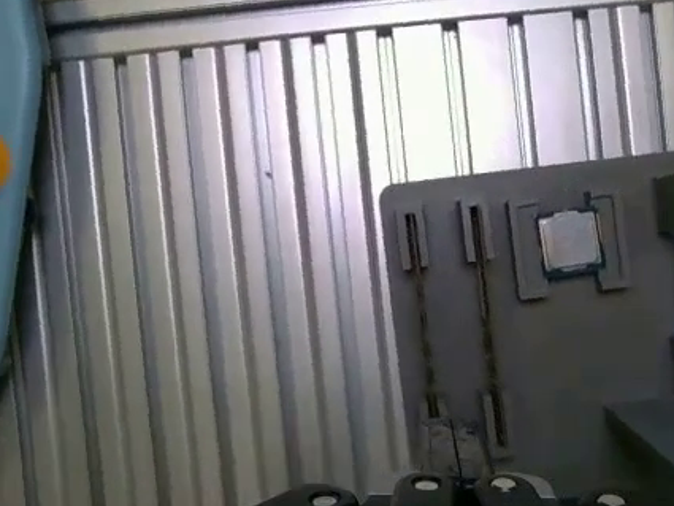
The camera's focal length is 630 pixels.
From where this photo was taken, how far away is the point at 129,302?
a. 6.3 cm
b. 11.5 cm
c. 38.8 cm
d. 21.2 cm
c
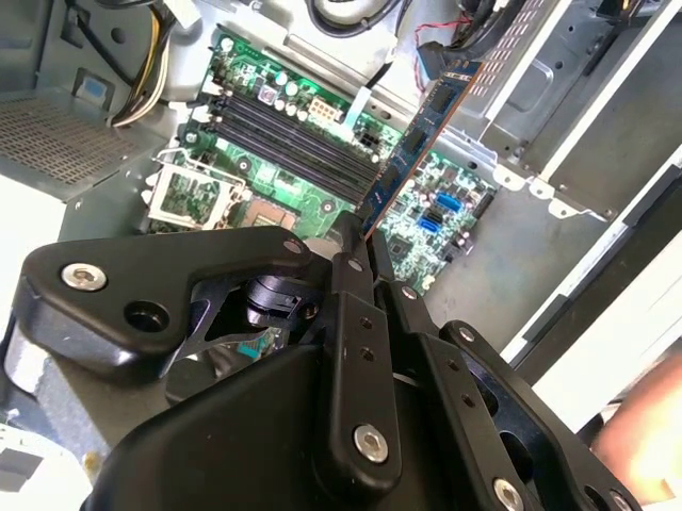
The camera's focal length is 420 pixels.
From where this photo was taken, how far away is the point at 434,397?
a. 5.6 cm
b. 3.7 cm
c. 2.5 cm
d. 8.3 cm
d
